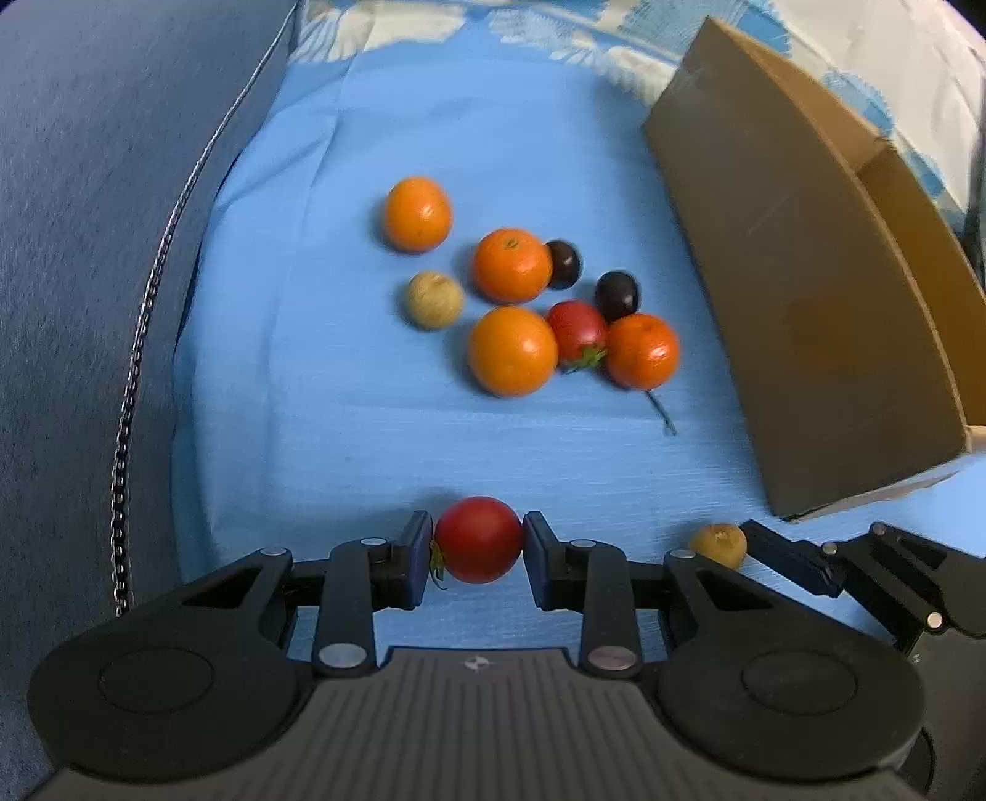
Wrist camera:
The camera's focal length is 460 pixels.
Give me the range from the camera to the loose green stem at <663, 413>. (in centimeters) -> Maybe 23.5 centimeters.
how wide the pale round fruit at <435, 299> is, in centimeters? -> My estimate is 2.8 centimeters.
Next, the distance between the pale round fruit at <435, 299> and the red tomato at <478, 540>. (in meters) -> They're about 0.111 meters apart.
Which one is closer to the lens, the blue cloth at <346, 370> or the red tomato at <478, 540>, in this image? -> The red tomato.
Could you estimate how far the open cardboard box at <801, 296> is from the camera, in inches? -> It's roughly 8.1 inches from the lens.
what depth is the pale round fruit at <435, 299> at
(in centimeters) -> Close to 20.3 centimeters.
